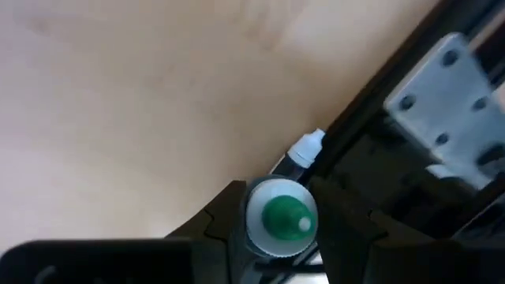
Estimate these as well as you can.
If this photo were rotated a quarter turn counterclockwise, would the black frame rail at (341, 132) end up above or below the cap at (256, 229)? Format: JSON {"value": "above"}
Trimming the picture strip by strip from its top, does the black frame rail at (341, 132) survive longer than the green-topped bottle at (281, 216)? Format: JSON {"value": "no"}
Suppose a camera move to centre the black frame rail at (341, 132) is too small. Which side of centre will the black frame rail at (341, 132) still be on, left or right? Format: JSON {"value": "right"}
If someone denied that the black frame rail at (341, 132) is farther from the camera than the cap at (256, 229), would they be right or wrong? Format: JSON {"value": "wrong"}
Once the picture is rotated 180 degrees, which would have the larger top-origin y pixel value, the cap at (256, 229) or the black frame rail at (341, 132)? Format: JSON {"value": "the black frame rail"}
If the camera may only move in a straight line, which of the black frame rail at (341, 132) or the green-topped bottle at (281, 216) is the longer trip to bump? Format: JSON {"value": "the black frame rail"}
